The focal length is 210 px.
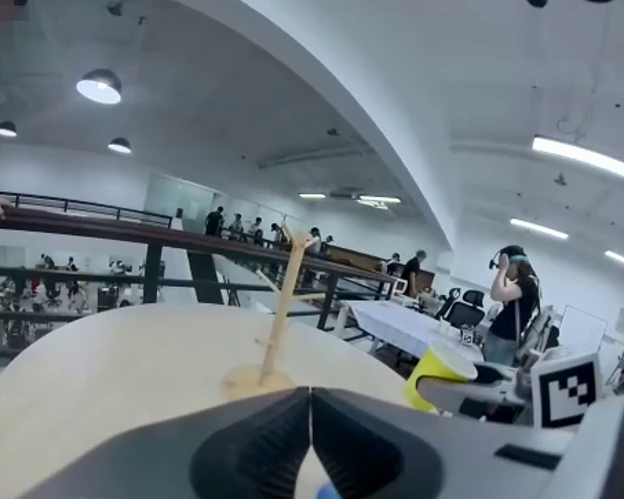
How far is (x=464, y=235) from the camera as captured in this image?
15.376ft

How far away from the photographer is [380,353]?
2.386 m

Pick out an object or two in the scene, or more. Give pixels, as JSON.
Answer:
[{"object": "tree", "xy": [281, 308]}]

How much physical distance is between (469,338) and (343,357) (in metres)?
1.035

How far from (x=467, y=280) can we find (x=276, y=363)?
5.568 metres

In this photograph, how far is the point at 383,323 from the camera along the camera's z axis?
1.141m

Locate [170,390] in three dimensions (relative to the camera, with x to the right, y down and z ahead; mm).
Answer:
(-263, 247, 280)

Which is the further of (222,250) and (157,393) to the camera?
(222,250)

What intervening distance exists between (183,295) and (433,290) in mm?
5574

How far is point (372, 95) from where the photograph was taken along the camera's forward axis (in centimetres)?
140.0

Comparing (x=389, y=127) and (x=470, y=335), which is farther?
(x=389, y=127)

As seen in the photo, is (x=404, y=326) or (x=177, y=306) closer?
(x=177, y=306)

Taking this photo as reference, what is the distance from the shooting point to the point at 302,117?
3604mm

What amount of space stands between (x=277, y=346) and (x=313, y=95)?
3656 millimetres

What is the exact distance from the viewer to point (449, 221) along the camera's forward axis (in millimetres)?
3817

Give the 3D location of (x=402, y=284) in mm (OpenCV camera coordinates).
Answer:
(1571, 574, 3375)

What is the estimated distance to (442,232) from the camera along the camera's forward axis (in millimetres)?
3595

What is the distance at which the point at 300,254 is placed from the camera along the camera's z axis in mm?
365
